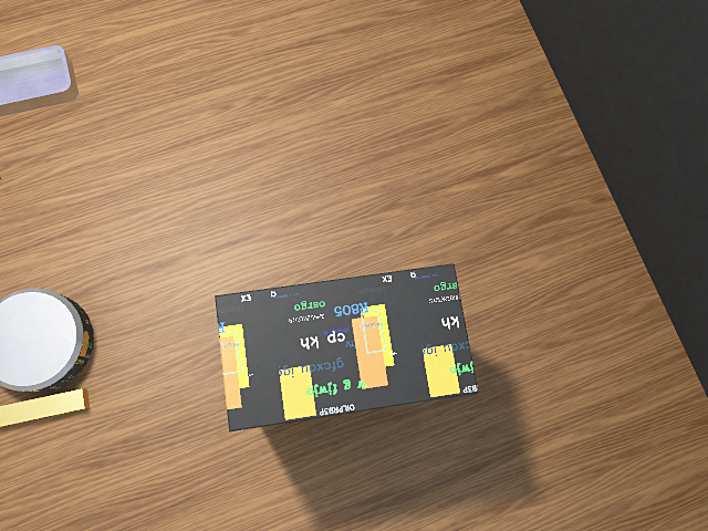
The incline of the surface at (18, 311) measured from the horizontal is 0 deg.
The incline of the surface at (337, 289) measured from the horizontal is 0 deg.
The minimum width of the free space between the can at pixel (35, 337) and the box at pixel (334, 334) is 13.2 centimeters.
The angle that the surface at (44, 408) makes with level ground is 0 deg.
